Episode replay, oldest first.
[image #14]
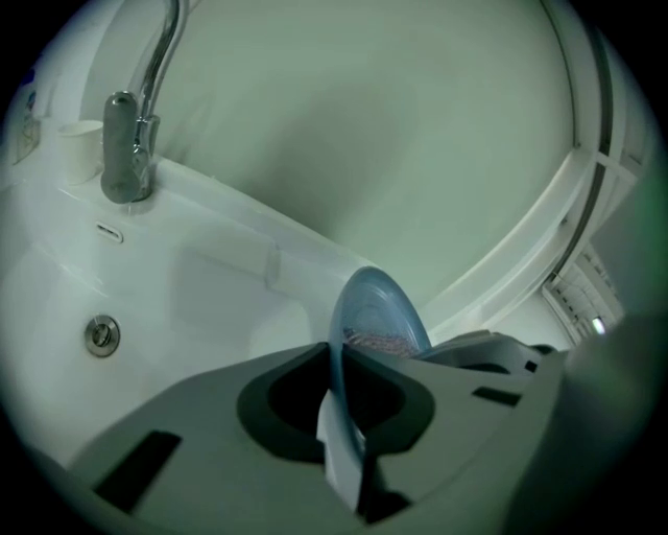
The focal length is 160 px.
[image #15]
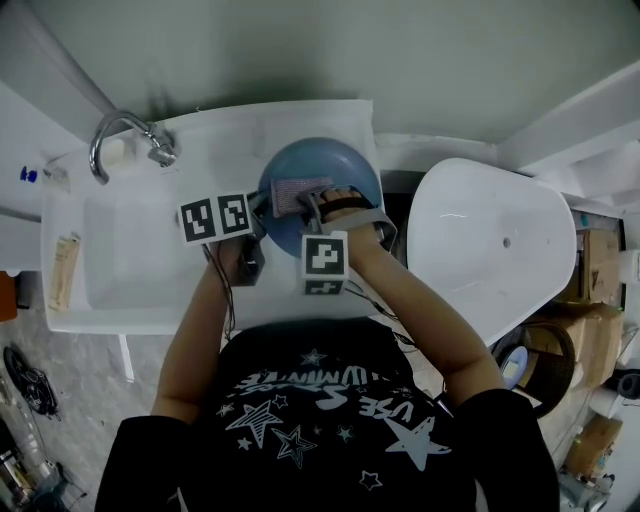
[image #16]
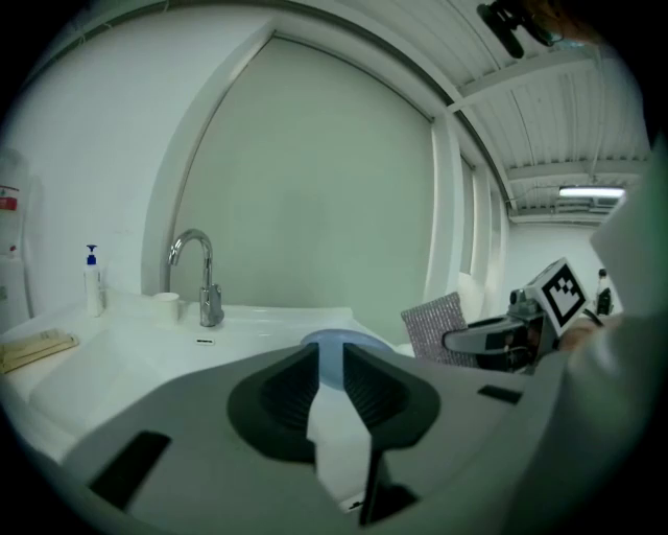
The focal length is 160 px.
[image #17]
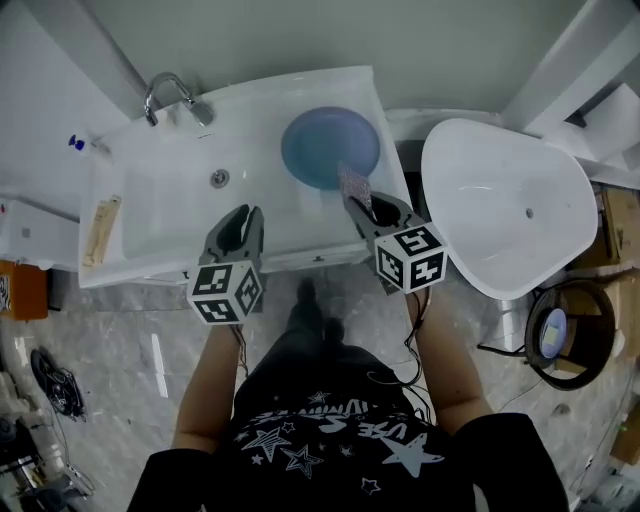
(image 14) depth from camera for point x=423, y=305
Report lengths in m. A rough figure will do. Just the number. 0.99
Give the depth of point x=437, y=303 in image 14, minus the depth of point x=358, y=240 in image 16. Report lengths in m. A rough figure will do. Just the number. 0.13
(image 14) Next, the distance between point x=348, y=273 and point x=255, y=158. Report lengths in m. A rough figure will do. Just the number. 0.34
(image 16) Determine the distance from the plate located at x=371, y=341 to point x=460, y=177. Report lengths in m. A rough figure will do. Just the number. 1.52
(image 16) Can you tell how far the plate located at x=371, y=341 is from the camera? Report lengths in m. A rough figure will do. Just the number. 0.45
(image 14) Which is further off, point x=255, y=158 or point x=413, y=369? point x=255, y=158
